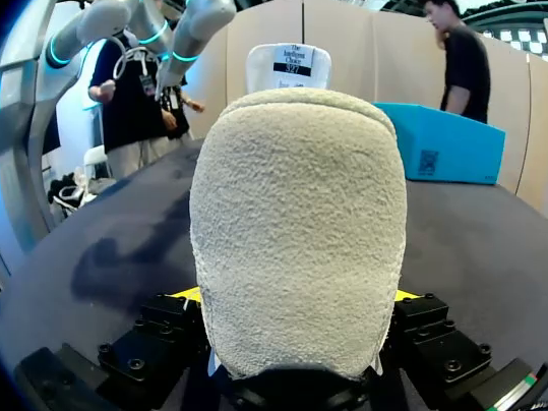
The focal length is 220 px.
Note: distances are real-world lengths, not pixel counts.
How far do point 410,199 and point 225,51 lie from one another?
79.85 inches

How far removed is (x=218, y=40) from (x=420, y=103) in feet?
6.241

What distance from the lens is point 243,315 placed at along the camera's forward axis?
5.6 cm

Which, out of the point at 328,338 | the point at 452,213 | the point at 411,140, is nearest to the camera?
the point at 328,338

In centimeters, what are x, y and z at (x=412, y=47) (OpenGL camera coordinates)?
(112.5, 136.6, -115.5)

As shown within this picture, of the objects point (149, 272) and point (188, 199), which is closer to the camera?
point (149, 272)

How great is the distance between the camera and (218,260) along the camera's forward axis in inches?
2.34

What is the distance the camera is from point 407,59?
48.48 inches

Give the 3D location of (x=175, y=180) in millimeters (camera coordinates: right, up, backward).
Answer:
(-195, 48, -388)

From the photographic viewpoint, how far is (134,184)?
1.281 ft

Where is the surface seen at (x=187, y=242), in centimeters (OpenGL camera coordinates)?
(-8.9, -3.7, -20.4)

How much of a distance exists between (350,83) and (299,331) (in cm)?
181.6

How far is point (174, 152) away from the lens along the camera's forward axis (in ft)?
2.213

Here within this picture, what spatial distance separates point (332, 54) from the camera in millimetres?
1324

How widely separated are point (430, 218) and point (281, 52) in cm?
25.1

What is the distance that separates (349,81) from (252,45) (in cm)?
86.6

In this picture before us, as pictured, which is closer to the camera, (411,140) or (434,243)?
(434,243)

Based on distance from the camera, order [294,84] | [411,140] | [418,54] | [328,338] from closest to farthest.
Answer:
[328,338] < [294,84] < [411,140] < [418,54]

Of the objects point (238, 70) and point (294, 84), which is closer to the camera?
point (294, 84)

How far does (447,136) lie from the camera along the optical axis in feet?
0.943

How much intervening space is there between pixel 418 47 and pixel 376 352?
211.7 cm

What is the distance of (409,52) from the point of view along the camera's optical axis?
1191mm

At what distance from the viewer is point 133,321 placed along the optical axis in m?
0.114
